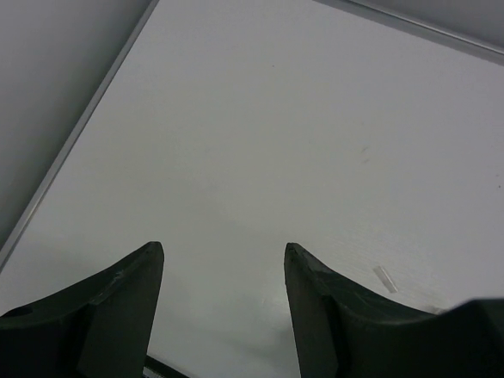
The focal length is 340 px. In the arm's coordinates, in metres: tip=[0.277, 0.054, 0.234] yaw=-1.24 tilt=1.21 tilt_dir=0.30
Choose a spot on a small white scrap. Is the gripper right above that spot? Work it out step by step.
Small white scrap: pixel (379, 270)
Spot straight below the gripper: (216, 293)
Offset right in the picture ≈ 0.191 m
Offset up in the picture ≈ 0.026 m
Picture right, in the arm's axes = (cos(yaw), sin(yaw)) = (cos(-1.24), sin(-1.24)) = (0.325, -0.946)
Picture up, in the arm's axes = (-sin(yaw), cos(yaw)) = (0.946, 0.325)
Move = offset right × picture right + offset up × picture up = 0.191 × (0.325, -0.946) + 0.026 × (0.946, 0.325) = (0.087, -0.172) m
New position = tip + move = (0.277, 0.054) + (0.087, -0.172) = (0.364, -0.118) m
Length of the move = √(0.087² + (-0.172)²) = 0.193 m
Lined up (within 0.02 m)? 0.193 ≥ 0.02, so no
